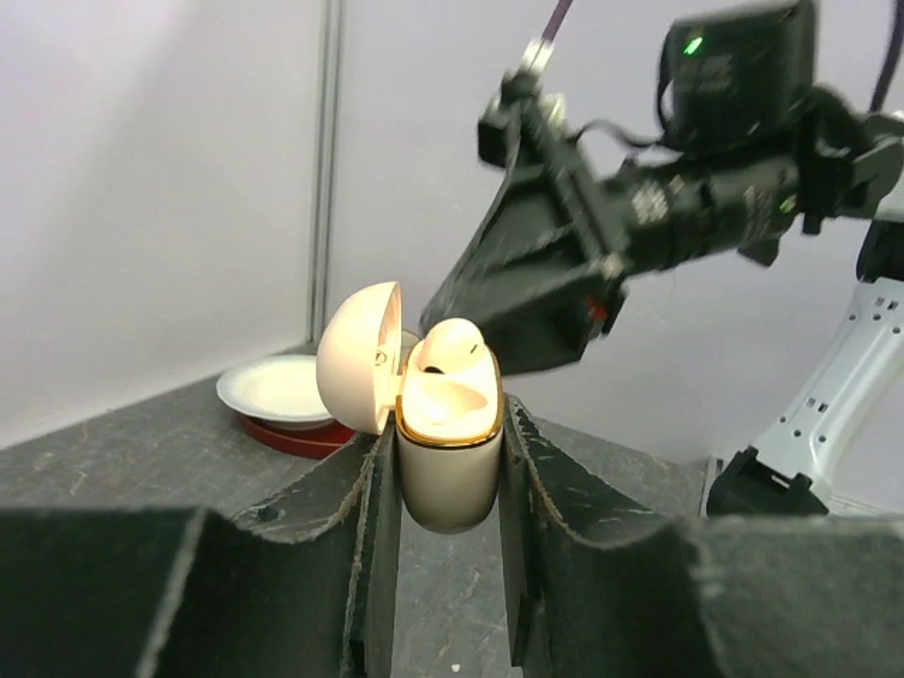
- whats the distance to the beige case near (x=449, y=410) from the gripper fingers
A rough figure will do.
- 4 centimeters
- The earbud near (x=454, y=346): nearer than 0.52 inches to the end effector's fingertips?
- no
